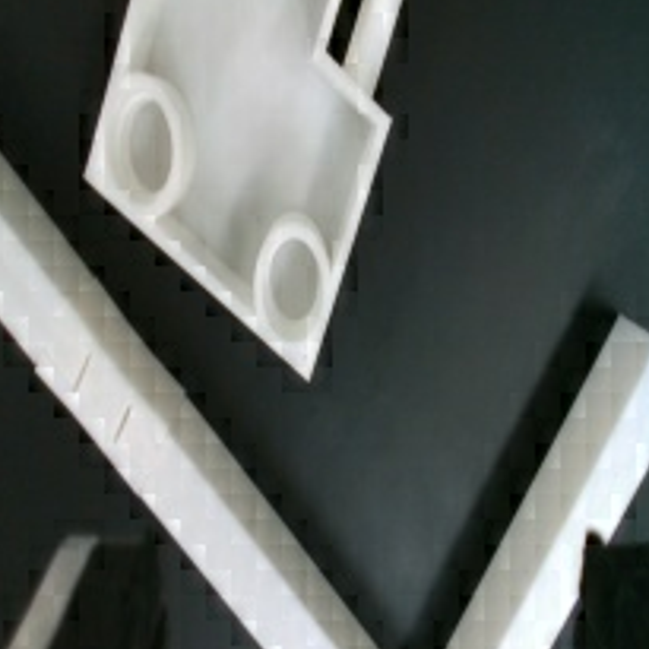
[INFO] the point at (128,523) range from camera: 25.2 cm
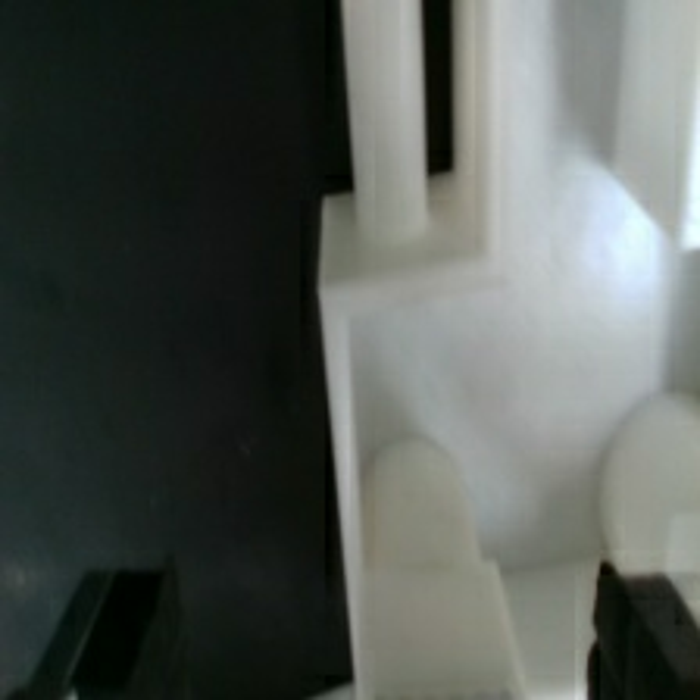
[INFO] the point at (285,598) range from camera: 15.2 cm
